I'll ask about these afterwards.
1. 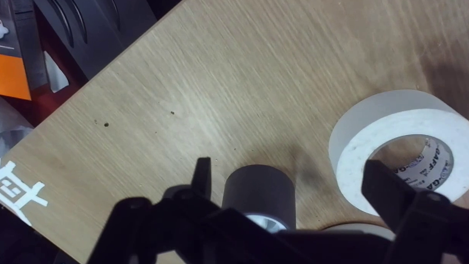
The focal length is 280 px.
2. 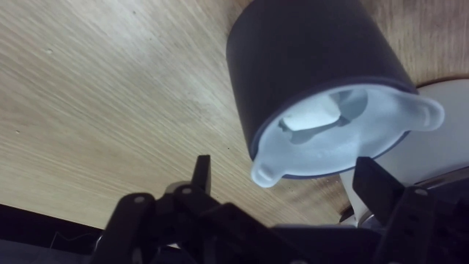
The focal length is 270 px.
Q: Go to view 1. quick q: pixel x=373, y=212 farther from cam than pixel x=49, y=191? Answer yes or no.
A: no
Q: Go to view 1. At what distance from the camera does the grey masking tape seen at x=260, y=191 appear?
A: The camera is 13.0in from the grey masking tape seen at x=260, y=191.
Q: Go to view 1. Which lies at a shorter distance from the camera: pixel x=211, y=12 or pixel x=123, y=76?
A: Pixel x=211, y=12, I think.
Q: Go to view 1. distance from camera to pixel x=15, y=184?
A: 17.5in.
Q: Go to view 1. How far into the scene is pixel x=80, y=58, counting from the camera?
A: Roughly 24.2in from the viewpoint.
